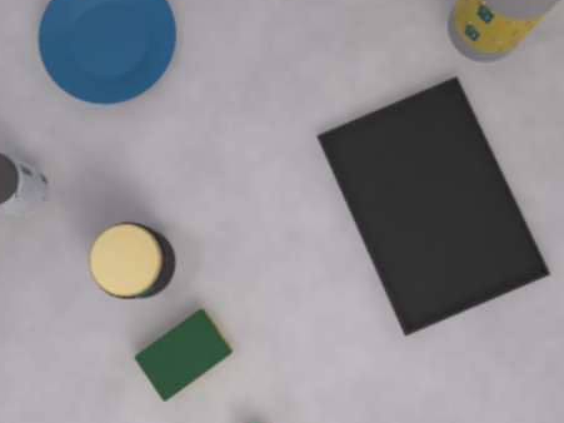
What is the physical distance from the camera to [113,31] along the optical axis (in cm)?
99.9

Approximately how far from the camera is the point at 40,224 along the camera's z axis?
0.982 meters

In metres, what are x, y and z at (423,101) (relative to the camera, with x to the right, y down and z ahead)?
(0.167, -0.130, 0.989)

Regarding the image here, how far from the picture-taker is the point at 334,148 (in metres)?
0.984

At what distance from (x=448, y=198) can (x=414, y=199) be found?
3.9cm

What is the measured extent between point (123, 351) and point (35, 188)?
21.4 cm

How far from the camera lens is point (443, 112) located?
3.240ft

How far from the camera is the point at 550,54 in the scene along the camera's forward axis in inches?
39.22

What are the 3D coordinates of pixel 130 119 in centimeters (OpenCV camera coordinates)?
(-18.3, -11.1, 99.3)

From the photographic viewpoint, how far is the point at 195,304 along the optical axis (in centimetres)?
97.1

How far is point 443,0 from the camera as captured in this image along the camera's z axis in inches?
39.51

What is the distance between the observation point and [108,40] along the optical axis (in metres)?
0.998

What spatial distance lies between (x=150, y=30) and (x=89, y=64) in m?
0.085

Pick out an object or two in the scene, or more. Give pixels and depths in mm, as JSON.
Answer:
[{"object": "sponge", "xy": [183, 354], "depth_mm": 936}, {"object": "jar", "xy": [5, 184], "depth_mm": 862}]
